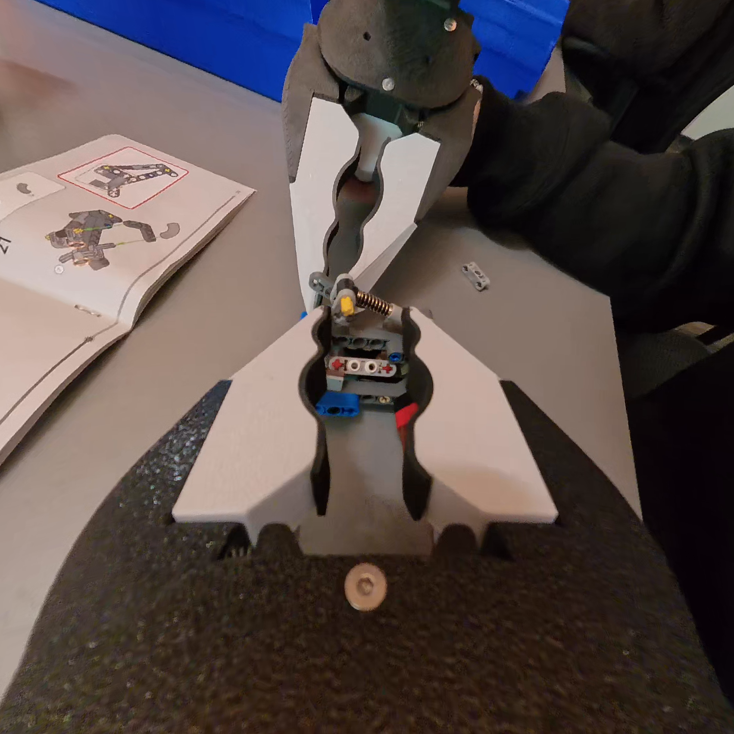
- depth to pixel (148, 335): 7 inches
- pixel (726, 259) behind pixel (32, 565) (depth): 4 inches
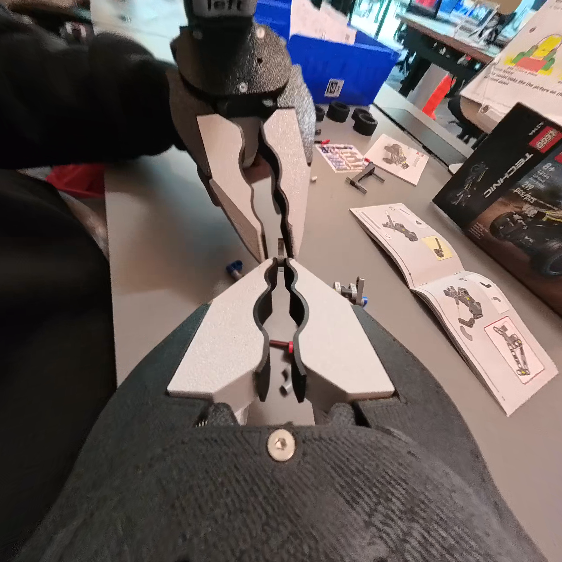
- depth to pixel (13, 107): 8 inches
- pixel (400, 17) behind pixel (469, 325) (depth): 56 inches
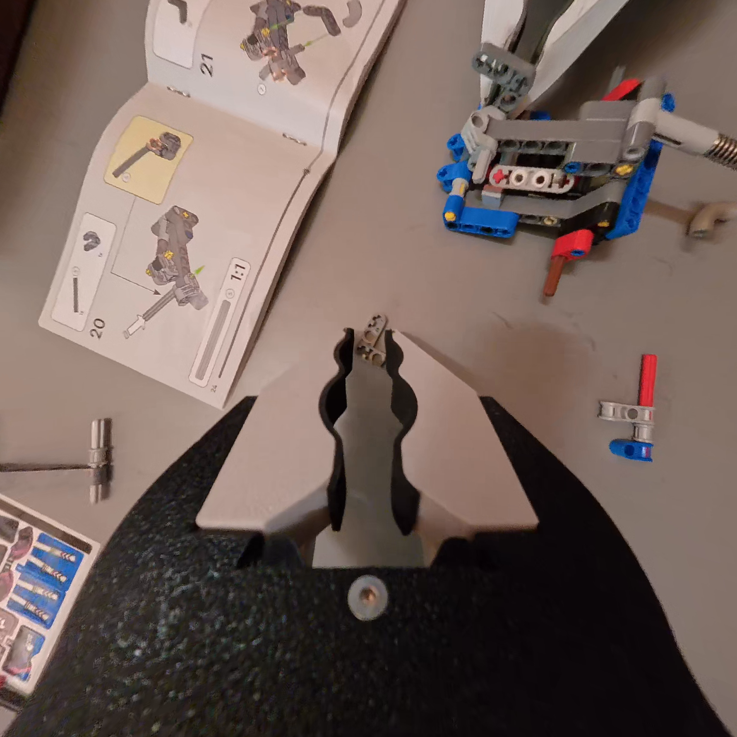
- depth to pixel (255, 154): 6 inches
